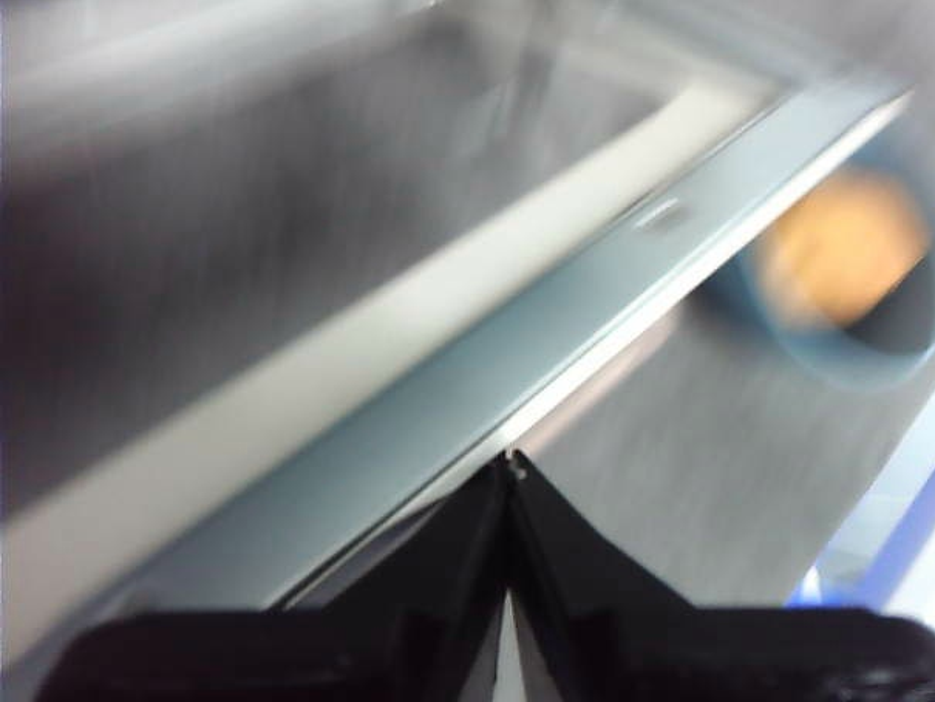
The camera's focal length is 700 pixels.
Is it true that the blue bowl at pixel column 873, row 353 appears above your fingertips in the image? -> Yes
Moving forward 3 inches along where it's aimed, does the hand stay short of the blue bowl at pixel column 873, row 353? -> Yes
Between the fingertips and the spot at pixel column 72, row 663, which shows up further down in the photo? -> The spot at pixel column 72, row 663
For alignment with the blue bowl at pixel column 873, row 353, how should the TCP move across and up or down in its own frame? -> Right by 6.2 inches / down by 1.7 inches
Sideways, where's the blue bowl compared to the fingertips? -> Right by 6.2 inches
